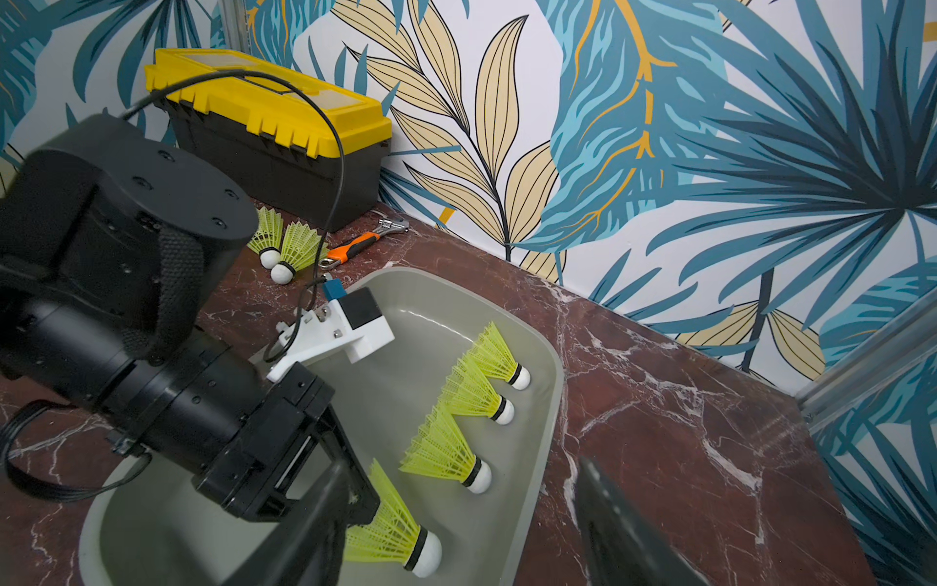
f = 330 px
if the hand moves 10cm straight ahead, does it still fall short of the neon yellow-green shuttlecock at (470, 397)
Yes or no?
yes
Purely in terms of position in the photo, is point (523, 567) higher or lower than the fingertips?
lower
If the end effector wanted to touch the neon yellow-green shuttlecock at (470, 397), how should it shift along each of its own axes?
right by 0.7cm / down by 15.1cm / forward by 18.9cm
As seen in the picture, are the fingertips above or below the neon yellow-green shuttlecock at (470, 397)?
below
